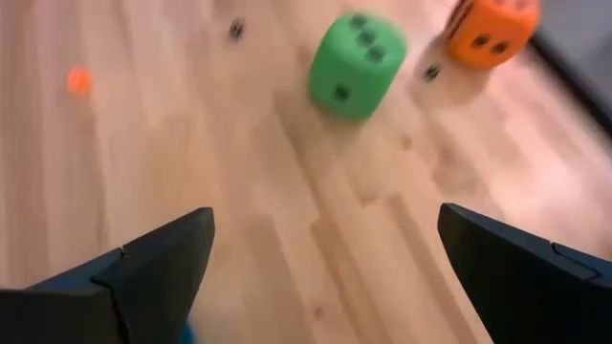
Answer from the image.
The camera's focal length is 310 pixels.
| gripper lateral delta to the bright green die at column 360, row 56 | 0.040 m right. |
| measured fingertip distance to the orange die at column 491, row 25 | 0.386 m. |
| the bright green die at column 360, row 56 forward separation from the gripper tips along the gripper's pointing direction | 0.210 m. |
| the bright green die at column 360, row 56 up/down offset (gripper frame) | 0.053 m up. |
